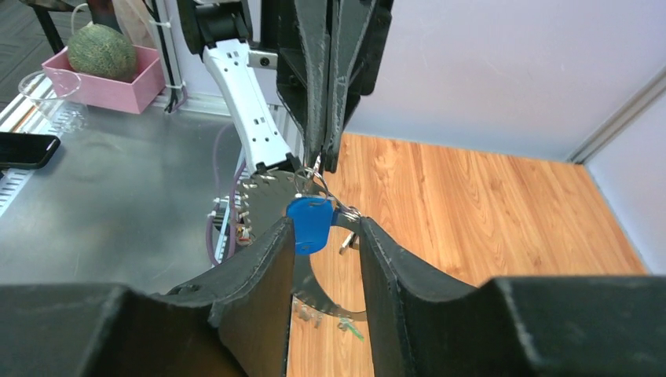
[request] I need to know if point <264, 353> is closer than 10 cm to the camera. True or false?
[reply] True.
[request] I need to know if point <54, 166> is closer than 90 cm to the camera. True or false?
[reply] True.
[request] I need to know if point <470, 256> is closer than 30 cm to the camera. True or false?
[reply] False.
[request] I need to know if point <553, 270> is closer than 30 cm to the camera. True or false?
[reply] False.
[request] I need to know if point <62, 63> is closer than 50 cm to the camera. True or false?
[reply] False.
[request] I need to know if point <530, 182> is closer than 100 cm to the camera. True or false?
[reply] True.
